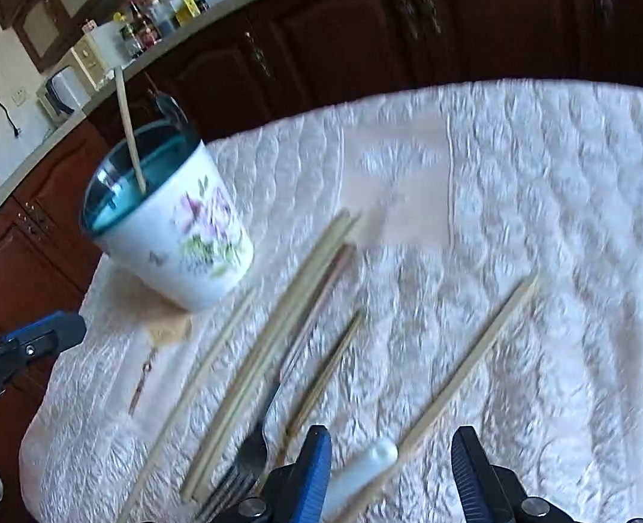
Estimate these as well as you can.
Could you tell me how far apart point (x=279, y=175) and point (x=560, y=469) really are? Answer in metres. 0.338m.
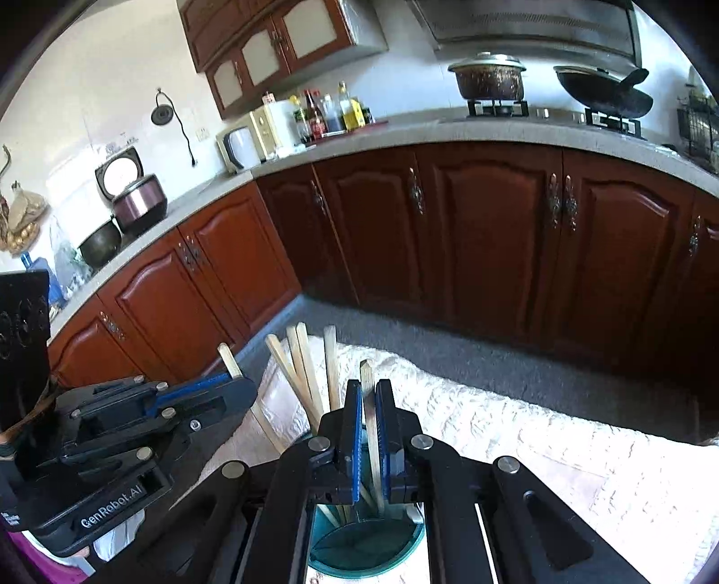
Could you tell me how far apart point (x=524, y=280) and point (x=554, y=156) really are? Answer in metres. 0.389m.
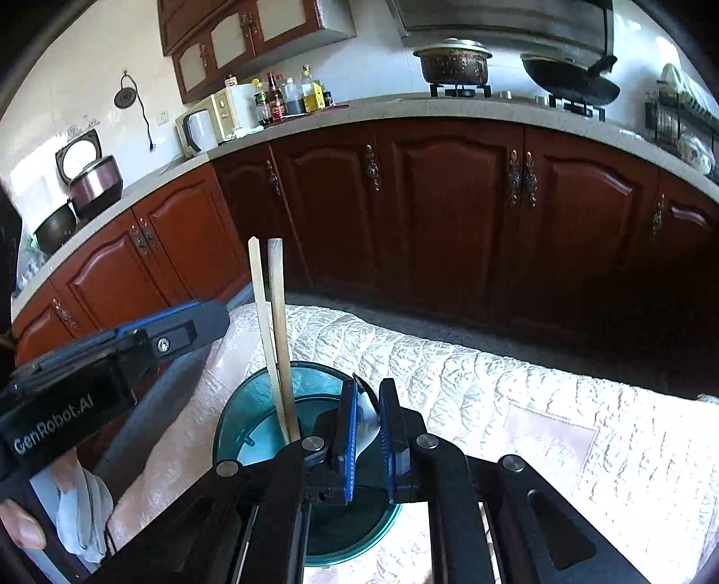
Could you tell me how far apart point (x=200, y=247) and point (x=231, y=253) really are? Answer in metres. 0.185m.
